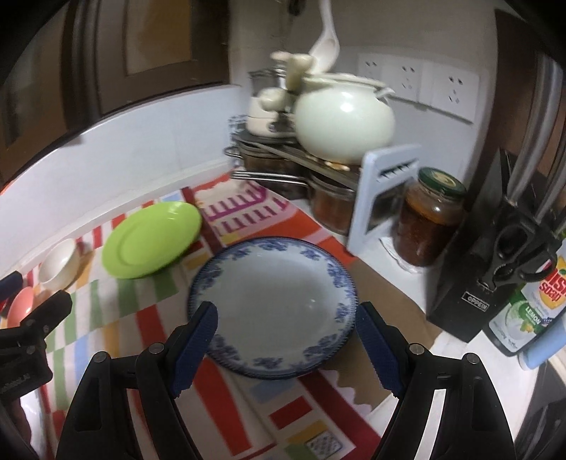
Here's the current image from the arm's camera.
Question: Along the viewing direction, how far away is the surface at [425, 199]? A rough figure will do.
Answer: 0.24 m.

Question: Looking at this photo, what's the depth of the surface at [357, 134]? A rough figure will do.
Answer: 0.23 m.

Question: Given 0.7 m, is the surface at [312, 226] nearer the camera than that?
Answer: Yes.

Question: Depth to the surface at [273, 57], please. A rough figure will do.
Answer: 0.31 m.

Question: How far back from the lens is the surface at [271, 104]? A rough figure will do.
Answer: 0.21 m.

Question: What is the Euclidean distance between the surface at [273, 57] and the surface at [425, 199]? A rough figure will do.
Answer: 0.37 m.

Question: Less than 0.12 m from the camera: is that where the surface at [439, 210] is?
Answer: No.

